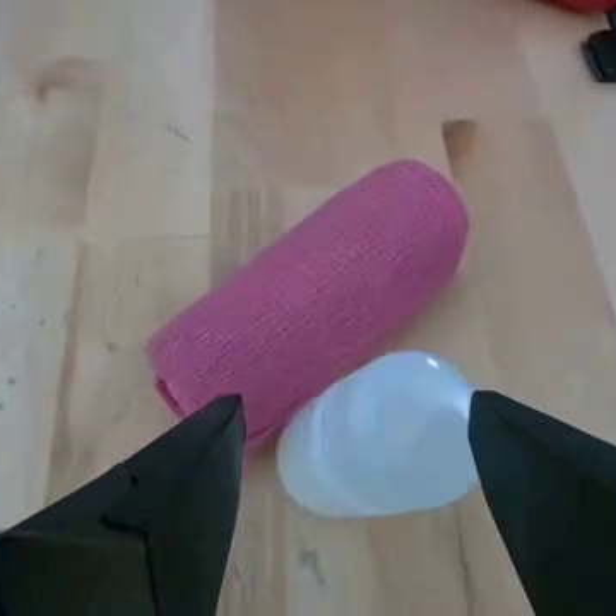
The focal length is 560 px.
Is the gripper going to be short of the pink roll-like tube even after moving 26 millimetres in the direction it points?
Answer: yes
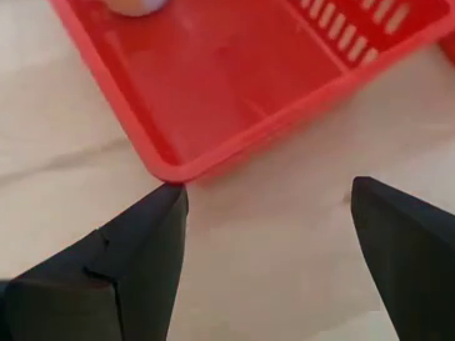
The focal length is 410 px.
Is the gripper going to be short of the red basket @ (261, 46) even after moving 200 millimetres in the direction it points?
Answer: no
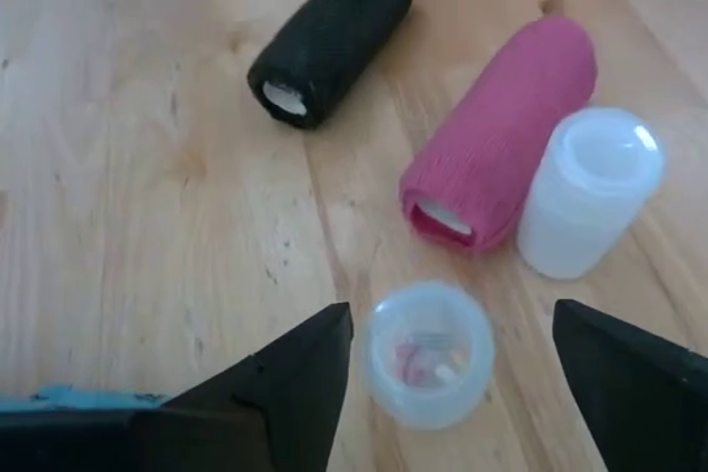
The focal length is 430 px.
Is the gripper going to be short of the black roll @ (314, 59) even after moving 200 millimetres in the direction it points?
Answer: no
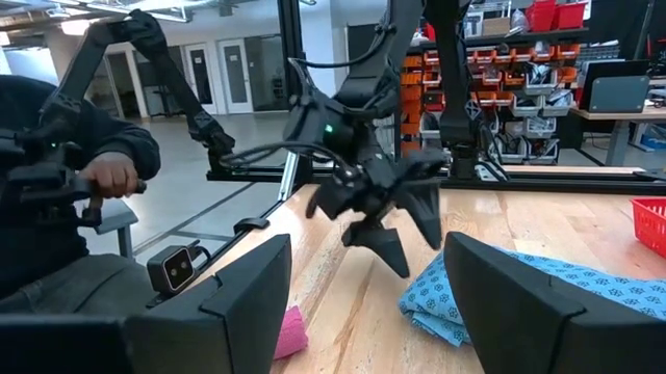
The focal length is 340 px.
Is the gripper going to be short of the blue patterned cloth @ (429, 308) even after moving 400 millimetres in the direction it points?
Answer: no
